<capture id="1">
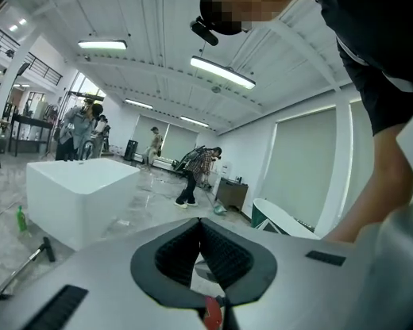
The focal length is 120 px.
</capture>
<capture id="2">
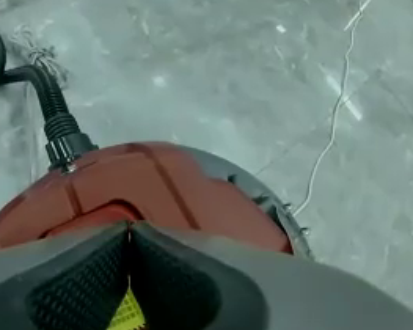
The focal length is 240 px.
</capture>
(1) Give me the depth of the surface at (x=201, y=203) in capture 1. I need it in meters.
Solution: The z-distance from the camera to the surface at (x=201, y=203) in capture 1 is 3.03 m.
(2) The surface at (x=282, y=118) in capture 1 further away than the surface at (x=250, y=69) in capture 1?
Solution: Yes
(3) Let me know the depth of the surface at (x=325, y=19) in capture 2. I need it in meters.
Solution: The distance between the lens and the surface at (x=325, y=19) in capture 2 is 0.98 m.
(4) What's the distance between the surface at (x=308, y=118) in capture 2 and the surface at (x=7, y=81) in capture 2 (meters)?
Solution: The distance separating the surface at (x=308, y=118) in capture 2 and the surface at (x=7, y=81) in capture 2 is roughly 0.90 m.
